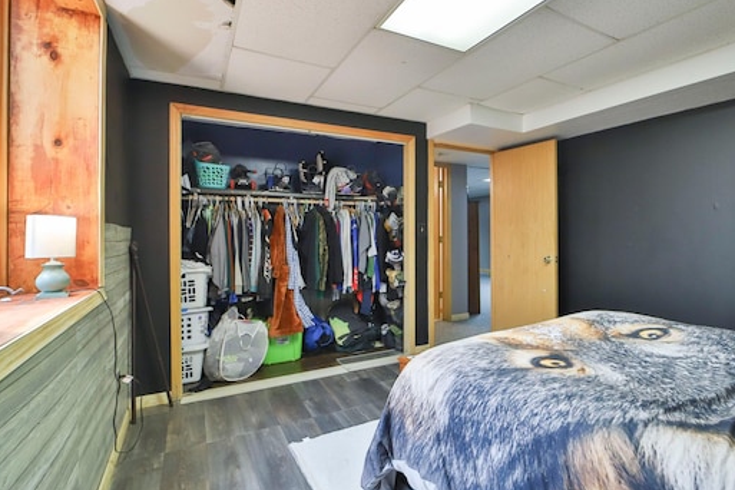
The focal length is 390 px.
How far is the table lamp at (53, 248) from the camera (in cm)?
146.3
